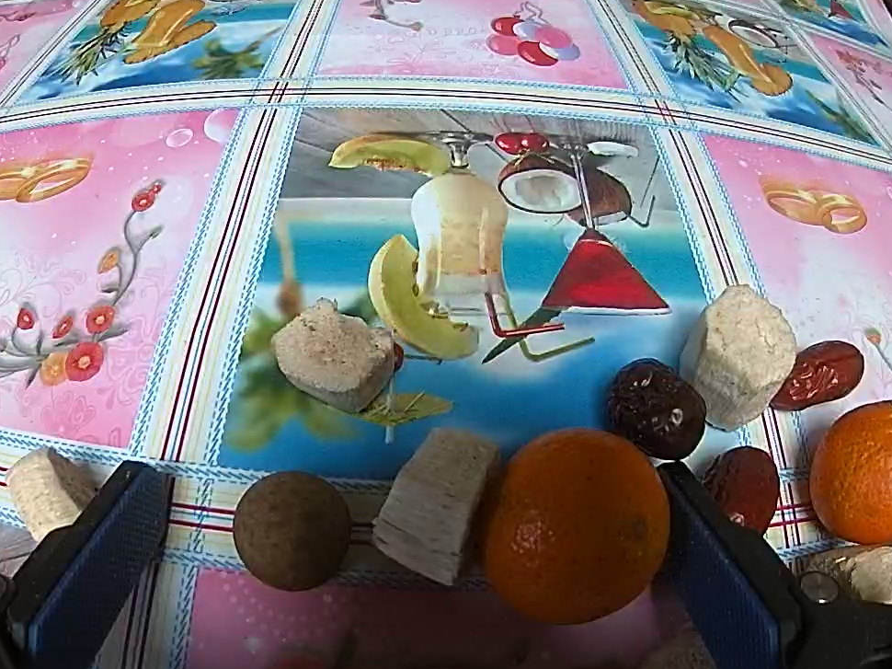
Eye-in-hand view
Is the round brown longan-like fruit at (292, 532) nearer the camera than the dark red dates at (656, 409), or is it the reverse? The round brown longan-like fruit is closest.
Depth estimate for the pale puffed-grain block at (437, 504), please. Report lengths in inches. Looks like 3.6 in.
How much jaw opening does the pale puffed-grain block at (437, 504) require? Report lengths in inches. Approximately 0.6 in.
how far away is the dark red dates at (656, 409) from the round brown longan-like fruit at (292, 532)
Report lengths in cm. Close to 7.7 cm.
